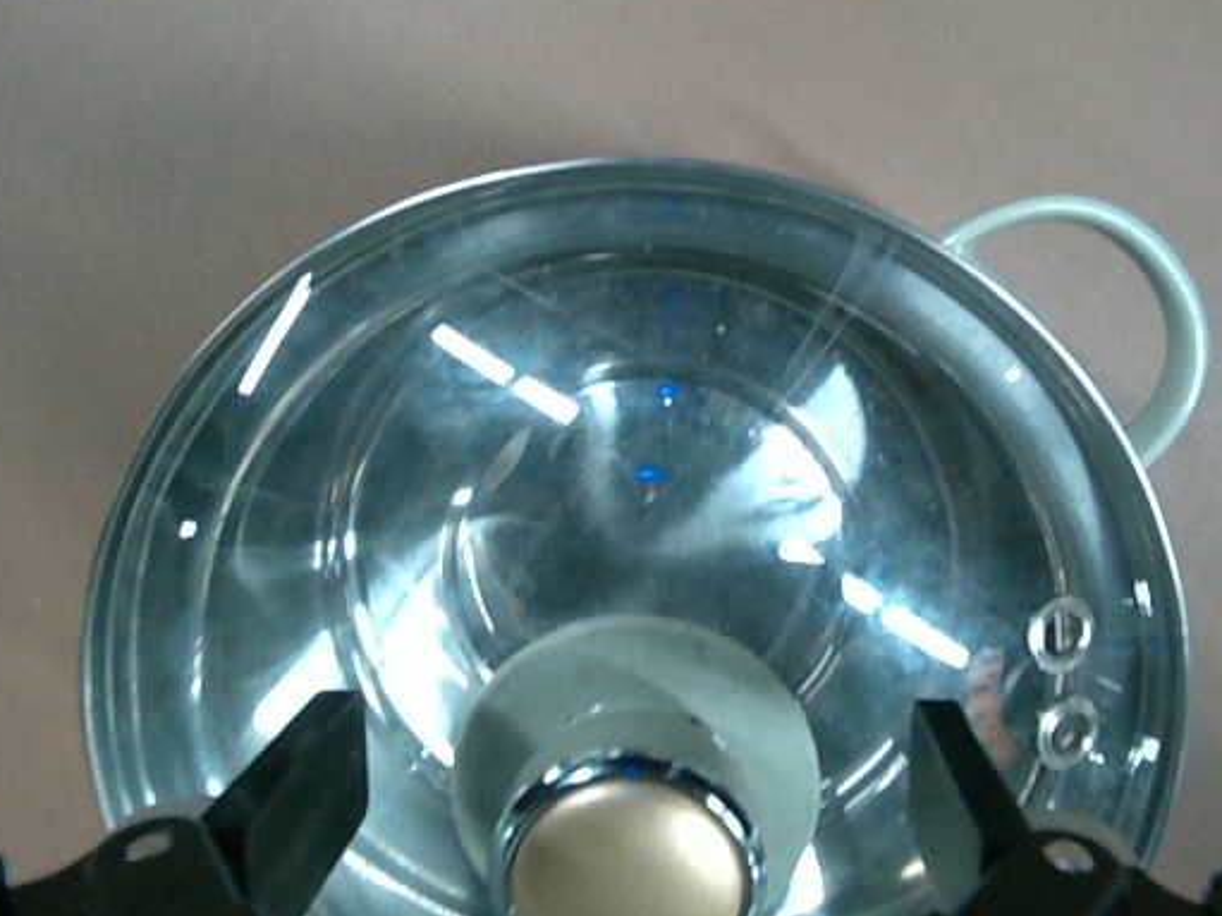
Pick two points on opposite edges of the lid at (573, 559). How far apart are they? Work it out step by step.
True size ~ 22.0 cm
Endpoints: (96, 559), (1172, 559)
Size in the image = 1172 - 96 = 1076 px
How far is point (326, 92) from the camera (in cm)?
30.8
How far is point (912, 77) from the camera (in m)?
0.310
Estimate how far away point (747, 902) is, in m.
0.147
